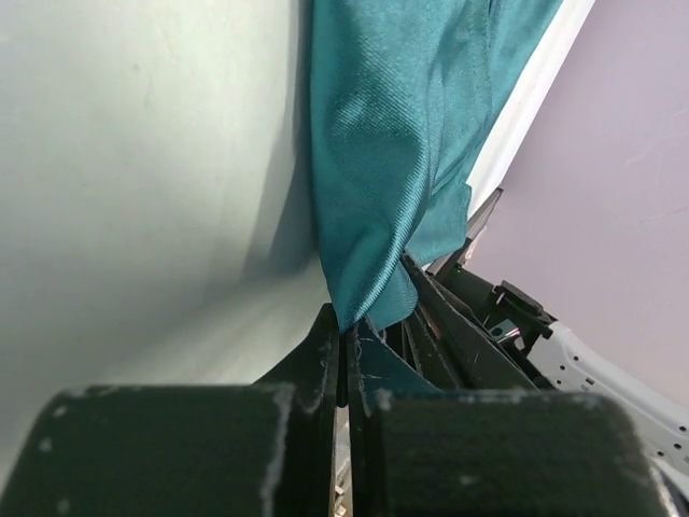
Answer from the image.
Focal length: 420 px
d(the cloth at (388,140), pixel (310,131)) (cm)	2
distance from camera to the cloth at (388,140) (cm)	11
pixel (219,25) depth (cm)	7
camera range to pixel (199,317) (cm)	11
